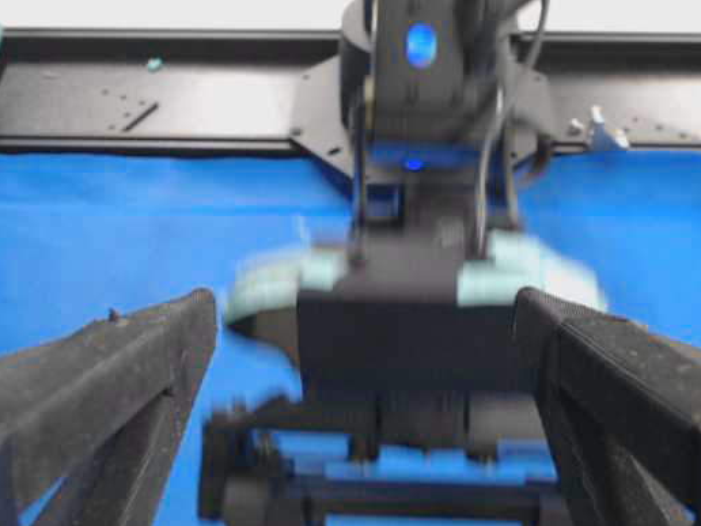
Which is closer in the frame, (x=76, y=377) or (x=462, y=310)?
(x=76, y=377)

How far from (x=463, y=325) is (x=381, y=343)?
0.024m

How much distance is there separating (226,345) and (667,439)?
44.0 cm

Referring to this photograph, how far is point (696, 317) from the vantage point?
53.0cm

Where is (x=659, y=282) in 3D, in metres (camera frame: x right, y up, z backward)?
(0.197, -0.012, -0.551)

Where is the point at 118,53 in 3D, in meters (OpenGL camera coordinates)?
(-0.208, 0.188, -0.777)

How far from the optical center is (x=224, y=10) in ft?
2.728

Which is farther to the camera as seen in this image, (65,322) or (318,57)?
(318,57)

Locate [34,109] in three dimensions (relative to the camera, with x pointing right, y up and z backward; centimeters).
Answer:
(-26.2, 12.7, -71.7)

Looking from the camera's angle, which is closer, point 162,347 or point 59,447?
point 59,447

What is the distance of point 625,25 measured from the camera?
78.9 cm

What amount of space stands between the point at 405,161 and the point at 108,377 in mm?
217

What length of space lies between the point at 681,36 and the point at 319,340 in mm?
618

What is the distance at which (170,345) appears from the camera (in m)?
0.140

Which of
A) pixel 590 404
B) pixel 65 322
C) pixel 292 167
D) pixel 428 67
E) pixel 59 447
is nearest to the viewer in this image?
pixel 59 447

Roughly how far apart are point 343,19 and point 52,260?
26.1 centimetres

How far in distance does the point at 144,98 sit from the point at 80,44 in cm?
10.6

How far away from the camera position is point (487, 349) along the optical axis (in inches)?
9.60

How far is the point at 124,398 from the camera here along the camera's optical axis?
0.397 feet

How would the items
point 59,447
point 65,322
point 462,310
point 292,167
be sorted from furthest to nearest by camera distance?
point 292,167 > point 65,322 > point 462,310 > point 59,447

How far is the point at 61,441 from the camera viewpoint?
0.333ft

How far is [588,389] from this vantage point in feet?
0.409

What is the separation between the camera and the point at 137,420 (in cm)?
14.0
